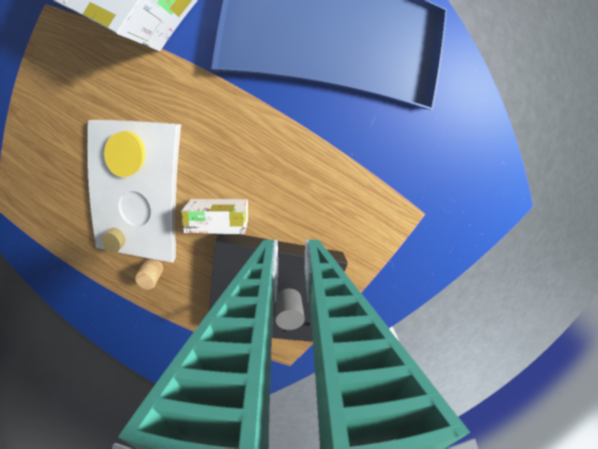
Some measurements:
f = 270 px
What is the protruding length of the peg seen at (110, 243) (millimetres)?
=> Roughly 15 millimetres.
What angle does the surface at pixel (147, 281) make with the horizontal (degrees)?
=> Roughly 1 deg.
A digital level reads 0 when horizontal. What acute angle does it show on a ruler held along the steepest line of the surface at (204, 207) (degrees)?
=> Roughly 89 deg.
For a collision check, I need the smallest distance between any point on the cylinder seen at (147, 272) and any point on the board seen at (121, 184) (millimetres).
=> Roughly 6 millimetres.
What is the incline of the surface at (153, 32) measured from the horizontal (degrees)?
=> Roughly 90 deg.
